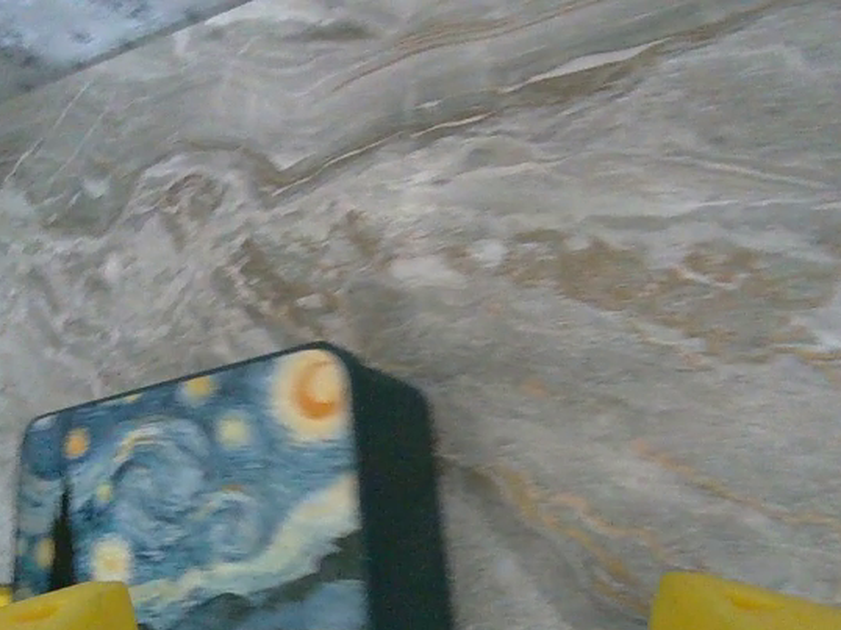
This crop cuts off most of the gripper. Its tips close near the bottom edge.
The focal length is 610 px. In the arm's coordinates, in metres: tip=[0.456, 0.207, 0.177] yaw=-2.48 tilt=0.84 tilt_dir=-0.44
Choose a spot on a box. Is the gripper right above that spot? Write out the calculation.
Box: pixel (229, 549)
Going straight down, the gripper lands at: (583, 569)
Gap right in the image ≈ -0.105 m
Gap up in the image ≈ 0.008 m
Image right, in the arm's axes = (cos(yaw), sin(yaw)) = (cos(-2.48), sin(-2.48)) = (-0.789, -0.614)
Image up, in the arm's axes = (-sin(yaw), cos(yaw)) = (0.614, -0.789)
Move = gap right × image right + gap up × image up = -0.105 × (-0.789, -0.614) + 0.008 × (0.614, -0.789) = (0.088, 0.058) m
Target = tip + move = (0.456, 0.207) + (0.088, 0.058) = (0.544, 0.265) m
Distance to move = √(0.088² + 0.058²) = 0.105 m
Lined up (within 0.02 m)? 0.105 ≥ 0.02, so no
